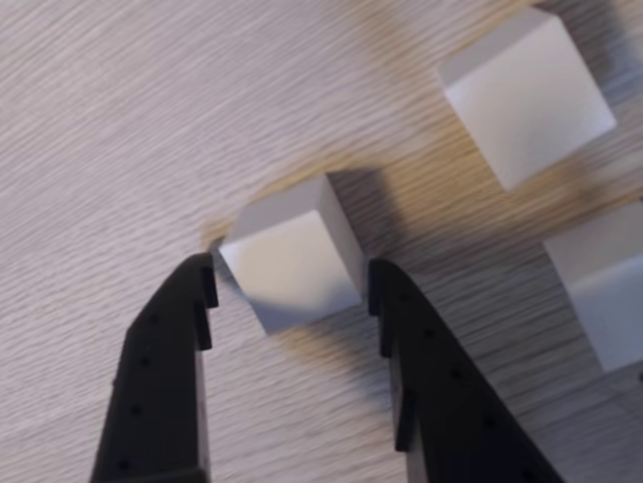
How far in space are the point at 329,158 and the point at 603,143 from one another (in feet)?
0.279

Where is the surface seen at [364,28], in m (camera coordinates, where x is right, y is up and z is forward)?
(0.013, 0.066, 0.106)

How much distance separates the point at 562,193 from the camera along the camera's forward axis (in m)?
0.112

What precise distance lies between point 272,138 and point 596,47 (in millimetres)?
101

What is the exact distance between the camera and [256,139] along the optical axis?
11.6 centimetres

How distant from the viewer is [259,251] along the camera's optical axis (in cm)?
9.5

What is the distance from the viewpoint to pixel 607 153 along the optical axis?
108 millimetres

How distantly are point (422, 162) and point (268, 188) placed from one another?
52 millimetres

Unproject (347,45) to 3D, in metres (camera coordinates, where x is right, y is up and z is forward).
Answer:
(0.008, 0.061, 0.107)

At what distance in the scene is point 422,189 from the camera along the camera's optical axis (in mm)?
116

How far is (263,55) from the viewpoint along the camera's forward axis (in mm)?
110

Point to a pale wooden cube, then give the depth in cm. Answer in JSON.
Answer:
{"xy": [291, 257], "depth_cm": 9.5}

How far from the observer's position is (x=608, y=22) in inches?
3.92

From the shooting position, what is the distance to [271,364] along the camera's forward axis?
13.9 centimetres
